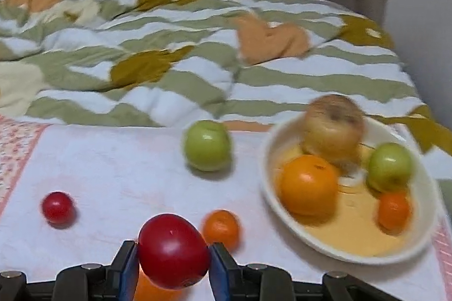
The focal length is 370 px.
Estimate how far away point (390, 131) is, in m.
0.372
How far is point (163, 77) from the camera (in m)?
0.730
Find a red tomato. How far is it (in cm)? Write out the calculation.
Position in the image: (172, 250)
Edge pixels: (143, 225), (199, 280)
Apparent size = sqrt((199 - 143)**2 + (280 - 225)**2) = 78 px
Real size ~ 3.0 cm
Depth = focal length * real size / apparent size = 370 * 3.0 / 78 = 14.2 cm
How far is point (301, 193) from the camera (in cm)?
31.0
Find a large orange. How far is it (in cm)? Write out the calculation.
Position in the image: (309, 179)
Edge pixels: (306, 216), (312, 154)
Apparent size = sqrt((312 - 306)**2 + (216 - 154)**2) = 62 px
Real size ~ 5.6 cm
Depth = focal length * real size / apparent size = 370 * 5.6 / 62 = 33.4 cm
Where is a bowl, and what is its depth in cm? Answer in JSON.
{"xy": [424, 192], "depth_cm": 32.5}
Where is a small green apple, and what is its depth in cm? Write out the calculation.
Position in the image: (205, 143)
Edge pixels: (207, 120), (207, 171)
Apparent size = 171 - 120 = 51 px
Real size ~ 5.1 cm
Depth = focal length * real size / apparent size = 370 * 5.1 / 51 = 37.0 cm
